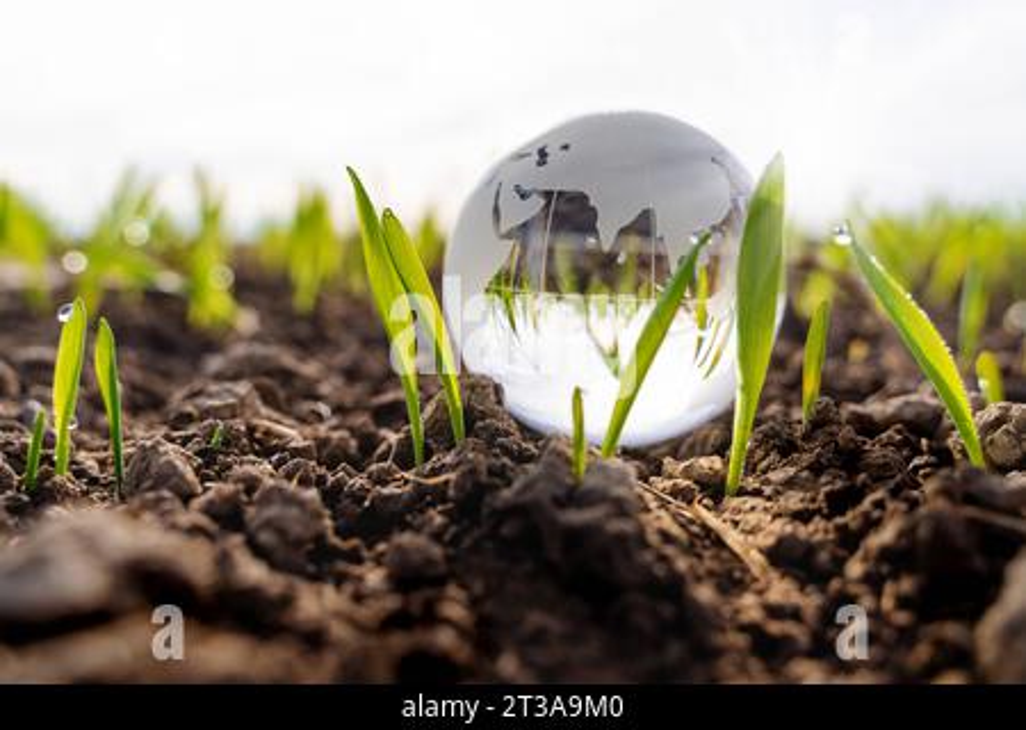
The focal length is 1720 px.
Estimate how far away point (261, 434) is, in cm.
36.3
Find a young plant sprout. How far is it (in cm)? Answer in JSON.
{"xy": [758, 306], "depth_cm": 30.6}
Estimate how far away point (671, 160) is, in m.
0.326
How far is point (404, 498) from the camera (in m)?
0.301
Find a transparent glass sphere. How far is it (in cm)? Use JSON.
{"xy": [600, 272], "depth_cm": 32.5}
